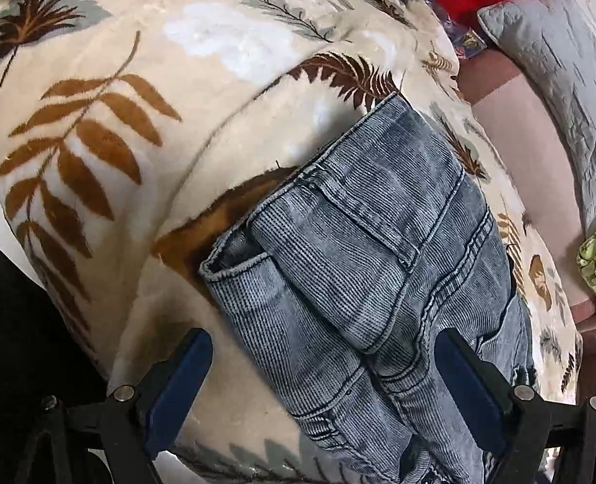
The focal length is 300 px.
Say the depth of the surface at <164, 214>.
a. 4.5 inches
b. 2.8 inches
a
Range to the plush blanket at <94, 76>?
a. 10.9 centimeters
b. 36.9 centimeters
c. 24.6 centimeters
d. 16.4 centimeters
a
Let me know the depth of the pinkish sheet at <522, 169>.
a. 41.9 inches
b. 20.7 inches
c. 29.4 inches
b
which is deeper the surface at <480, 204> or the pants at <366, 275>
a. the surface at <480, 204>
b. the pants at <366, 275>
a
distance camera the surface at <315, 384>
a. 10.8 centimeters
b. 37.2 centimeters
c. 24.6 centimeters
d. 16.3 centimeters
a
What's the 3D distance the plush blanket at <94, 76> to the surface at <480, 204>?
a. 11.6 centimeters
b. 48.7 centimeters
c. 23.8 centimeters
c
